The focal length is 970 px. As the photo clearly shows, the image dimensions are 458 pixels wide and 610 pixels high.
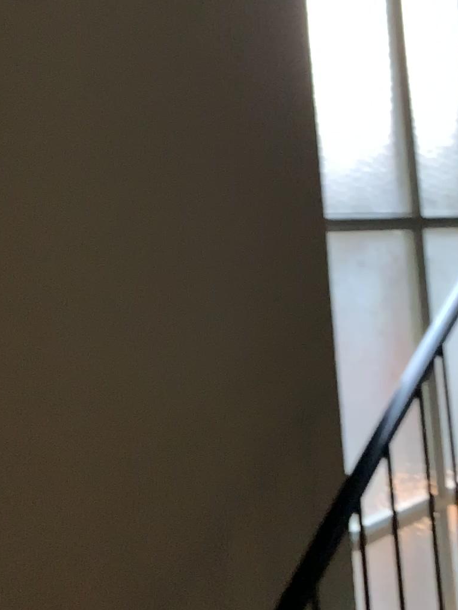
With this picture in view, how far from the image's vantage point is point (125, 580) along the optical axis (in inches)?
71.2

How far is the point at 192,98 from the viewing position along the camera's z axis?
1.98 meters

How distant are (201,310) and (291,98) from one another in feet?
1.93

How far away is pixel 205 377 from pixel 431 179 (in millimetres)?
1628

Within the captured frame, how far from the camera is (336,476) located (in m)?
2.30

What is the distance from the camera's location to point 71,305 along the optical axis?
1731 millimetres

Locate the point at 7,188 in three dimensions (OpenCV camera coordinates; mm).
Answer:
(-370, -195, 1631)

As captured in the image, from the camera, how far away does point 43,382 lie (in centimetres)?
168

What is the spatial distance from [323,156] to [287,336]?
0.77 metres

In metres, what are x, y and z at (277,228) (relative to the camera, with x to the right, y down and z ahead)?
(0.11, -0.17, 2.19)

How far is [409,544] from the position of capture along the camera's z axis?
109 inches

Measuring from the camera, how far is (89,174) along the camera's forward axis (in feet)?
5.79

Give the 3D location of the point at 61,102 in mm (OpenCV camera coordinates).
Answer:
(-299, -360, 1718)

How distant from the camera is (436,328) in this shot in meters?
2.24

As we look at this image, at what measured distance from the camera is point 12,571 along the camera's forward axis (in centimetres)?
163
